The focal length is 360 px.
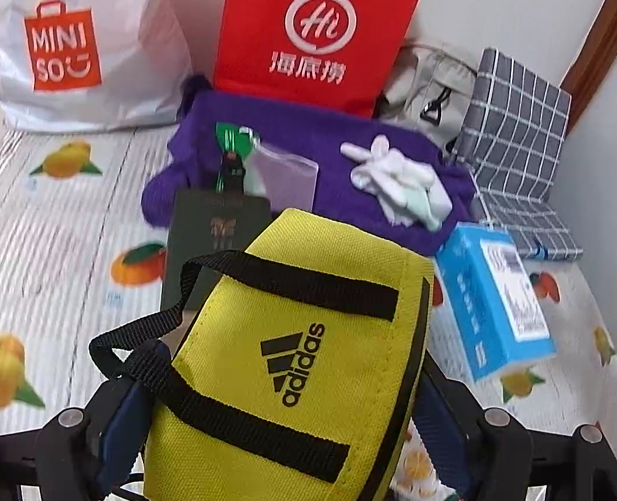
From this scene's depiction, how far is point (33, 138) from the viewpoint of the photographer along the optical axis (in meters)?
0.33

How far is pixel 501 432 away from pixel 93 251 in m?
0.32

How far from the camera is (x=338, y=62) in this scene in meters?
0.41

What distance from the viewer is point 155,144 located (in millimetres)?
376

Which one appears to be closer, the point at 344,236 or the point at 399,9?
the point at 344,236

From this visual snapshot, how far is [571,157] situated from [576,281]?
1.084 feet

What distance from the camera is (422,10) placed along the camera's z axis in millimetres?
464

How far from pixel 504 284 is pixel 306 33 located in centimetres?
35.3

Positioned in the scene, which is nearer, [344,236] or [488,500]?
[488,500]

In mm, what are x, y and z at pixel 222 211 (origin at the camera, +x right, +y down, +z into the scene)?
(-64, -29, 265)

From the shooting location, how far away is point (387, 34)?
1.261 feet

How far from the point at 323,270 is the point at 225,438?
0.06 m

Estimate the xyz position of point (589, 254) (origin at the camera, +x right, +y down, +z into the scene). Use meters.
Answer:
(0.601, 0.008, 0.597)

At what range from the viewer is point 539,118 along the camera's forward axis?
478 mm

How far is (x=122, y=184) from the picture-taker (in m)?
0.33

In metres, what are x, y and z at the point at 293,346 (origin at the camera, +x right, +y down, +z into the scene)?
(-0.004, 0.027, 0.097)

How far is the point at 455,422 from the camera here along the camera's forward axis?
2.85 inches

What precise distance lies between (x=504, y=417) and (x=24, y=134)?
50.8cm

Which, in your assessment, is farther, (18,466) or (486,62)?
(486,62)

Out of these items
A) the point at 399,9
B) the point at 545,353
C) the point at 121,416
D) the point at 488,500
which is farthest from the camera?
the point at 399,9

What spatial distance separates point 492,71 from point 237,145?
35.5cm

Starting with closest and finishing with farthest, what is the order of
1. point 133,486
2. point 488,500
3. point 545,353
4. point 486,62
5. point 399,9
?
point 488,500 < point 133,486 < point 545,353 < point 399,9 < point 486,62

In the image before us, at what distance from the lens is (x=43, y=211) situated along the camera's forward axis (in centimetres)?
28.0
